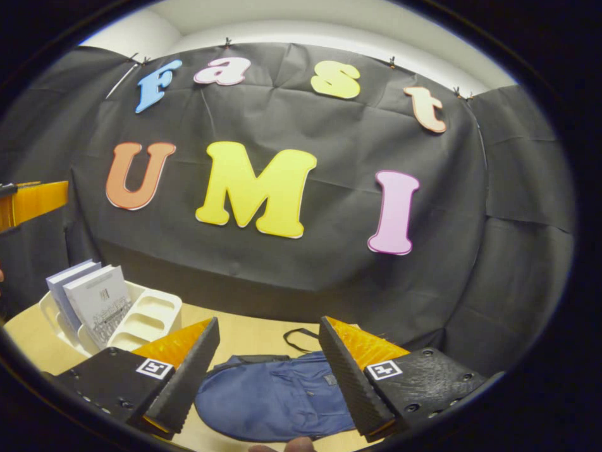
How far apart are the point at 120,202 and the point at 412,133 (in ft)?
3.784

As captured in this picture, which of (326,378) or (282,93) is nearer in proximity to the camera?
(326,378)

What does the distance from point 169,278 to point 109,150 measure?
2.325 feet

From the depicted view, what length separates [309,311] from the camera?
0.682m

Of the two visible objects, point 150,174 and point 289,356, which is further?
point 150,174

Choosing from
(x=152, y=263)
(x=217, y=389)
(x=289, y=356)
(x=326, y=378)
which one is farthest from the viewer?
(x=152, y=263)

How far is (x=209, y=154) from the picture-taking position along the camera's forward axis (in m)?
0.613

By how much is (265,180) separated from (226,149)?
0.185 meters

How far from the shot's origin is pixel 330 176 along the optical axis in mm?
642

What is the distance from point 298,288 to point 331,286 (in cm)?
11.2

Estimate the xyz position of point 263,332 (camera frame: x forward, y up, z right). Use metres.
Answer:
(0.602, -0.400, -0.114)

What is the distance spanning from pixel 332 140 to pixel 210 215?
48.6cm

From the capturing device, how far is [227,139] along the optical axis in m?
0.615

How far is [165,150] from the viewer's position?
60.4 centimetres

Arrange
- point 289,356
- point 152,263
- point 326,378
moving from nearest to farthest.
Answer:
point 326,378 → point 289,356 → point 152,263

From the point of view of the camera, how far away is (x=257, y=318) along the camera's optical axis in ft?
2.228

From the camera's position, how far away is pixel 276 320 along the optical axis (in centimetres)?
68.5

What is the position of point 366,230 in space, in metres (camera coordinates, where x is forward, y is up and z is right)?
(0.649, -0.013, 0.212)

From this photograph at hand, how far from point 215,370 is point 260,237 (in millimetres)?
457

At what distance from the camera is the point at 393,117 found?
24.74 inches

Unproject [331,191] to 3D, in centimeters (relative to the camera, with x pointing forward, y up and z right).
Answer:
(64.2, 12.3, 9.8)

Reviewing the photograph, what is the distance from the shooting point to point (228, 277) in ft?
2.036

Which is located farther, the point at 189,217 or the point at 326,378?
the point at 189,217
